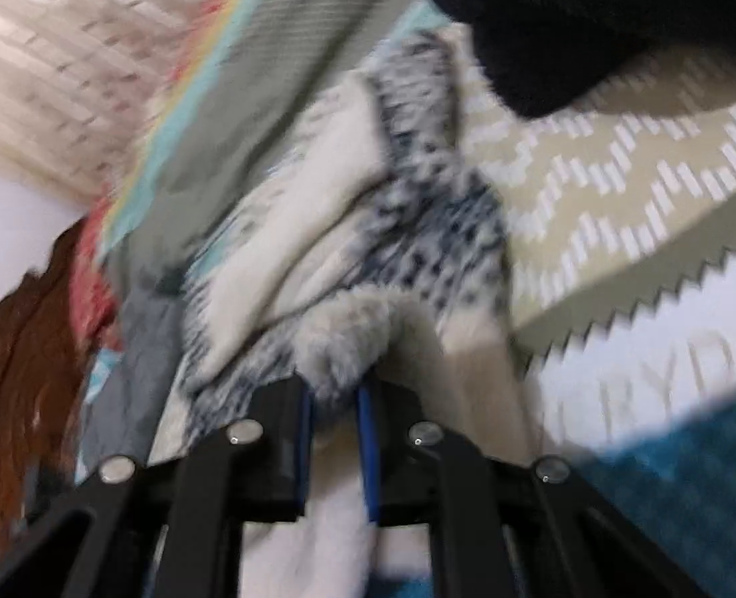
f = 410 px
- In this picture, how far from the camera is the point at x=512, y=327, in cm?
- 17.4 centimetres from the camera.
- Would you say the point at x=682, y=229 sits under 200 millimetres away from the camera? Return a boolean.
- true
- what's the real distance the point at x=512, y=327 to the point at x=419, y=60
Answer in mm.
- The distance is about 203 millimetres.
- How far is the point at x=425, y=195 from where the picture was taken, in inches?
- It's 8.8 inches away.
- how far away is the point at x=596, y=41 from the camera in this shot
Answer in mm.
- Looks like 138 millimetres.
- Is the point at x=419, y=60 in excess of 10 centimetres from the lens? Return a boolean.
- true
